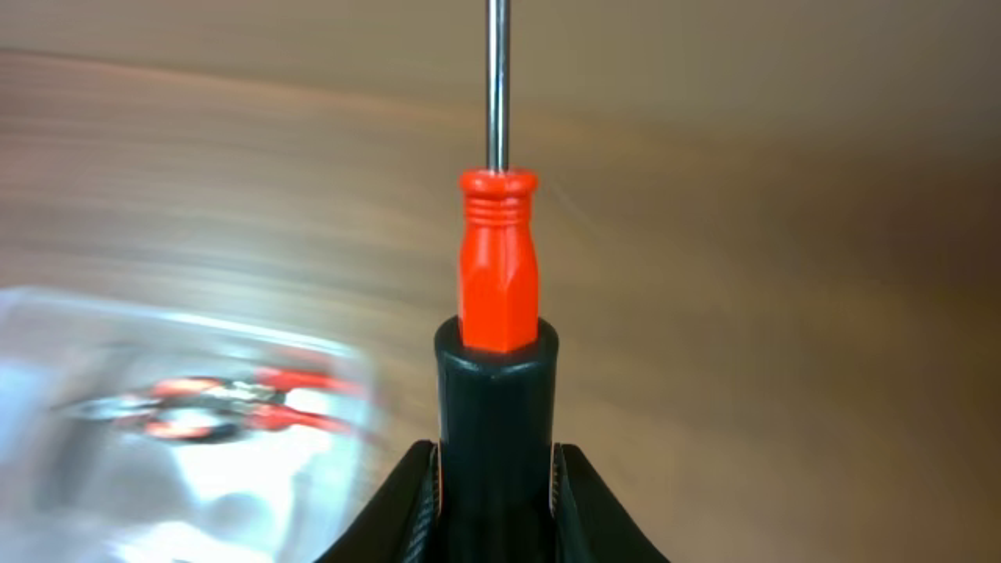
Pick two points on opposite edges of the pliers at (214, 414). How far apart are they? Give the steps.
Actual span: about 5.6 cm
Edges: (212, 378), (216, 441)
Span in pixels = sqrt((216 - 212)^2 + (441 - 378)^2) = 63 px
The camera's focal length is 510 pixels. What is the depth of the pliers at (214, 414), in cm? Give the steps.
Depth = focal length * actual span / span in pixels = 510 * 5.6 / 63 = 45.3 cm
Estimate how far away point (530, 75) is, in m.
0.499
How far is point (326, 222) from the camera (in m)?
0.501
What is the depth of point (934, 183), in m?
0.462
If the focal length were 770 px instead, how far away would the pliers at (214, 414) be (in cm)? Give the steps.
Depth = focal length * actual span / span in pixels = 770 * 5.6 / 63 = 68.4 cm
